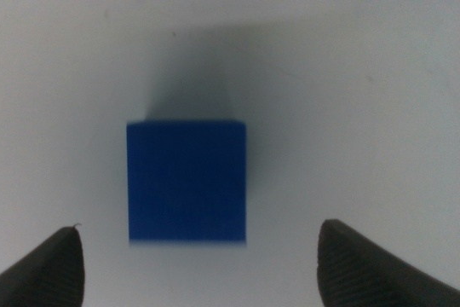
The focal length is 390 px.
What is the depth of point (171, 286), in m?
0.21
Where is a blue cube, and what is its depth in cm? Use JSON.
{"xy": [185, 182], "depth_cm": 16.2}
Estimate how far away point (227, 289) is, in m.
0.21
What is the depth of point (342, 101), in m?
0.20
